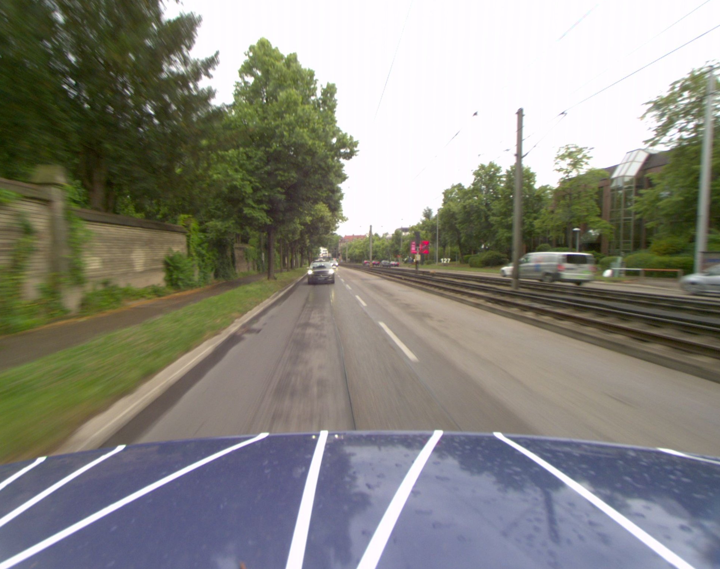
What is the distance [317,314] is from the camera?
10076mm

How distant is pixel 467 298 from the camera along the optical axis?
13.5 m

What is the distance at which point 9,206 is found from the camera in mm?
5560

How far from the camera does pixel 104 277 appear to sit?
8.68 m

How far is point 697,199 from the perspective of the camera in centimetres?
2496

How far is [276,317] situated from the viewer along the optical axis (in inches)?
380

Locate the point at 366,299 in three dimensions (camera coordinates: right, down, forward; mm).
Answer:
(161, 594, 14148)

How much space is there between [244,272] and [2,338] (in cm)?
2161

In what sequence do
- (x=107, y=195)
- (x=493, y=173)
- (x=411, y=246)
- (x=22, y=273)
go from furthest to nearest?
(x=411, y=246) → (x=493, y=173) → (x=107, y=195) → (x=22, y=273)

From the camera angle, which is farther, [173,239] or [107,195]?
[173,239]

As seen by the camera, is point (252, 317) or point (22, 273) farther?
point (252, 317)

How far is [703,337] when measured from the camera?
7654 millimetres

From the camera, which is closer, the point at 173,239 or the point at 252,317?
the point at 252,317

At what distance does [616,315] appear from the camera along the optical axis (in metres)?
9.75

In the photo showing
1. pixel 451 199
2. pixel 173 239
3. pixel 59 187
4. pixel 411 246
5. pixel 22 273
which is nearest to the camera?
pixel 22 273

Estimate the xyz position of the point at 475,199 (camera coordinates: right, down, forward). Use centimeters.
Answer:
(1744, -1330, 5377)

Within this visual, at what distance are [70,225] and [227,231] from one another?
8.75 metres

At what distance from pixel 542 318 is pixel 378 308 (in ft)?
15.3

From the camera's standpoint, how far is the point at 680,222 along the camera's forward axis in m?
27.4

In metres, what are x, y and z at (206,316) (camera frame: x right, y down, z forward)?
(-3.75, 0.78, 7.89)

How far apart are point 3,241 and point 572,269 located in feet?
69.6

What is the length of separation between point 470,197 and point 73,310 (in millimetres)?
51600

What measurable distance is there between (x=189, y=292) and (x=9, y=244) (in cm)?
811
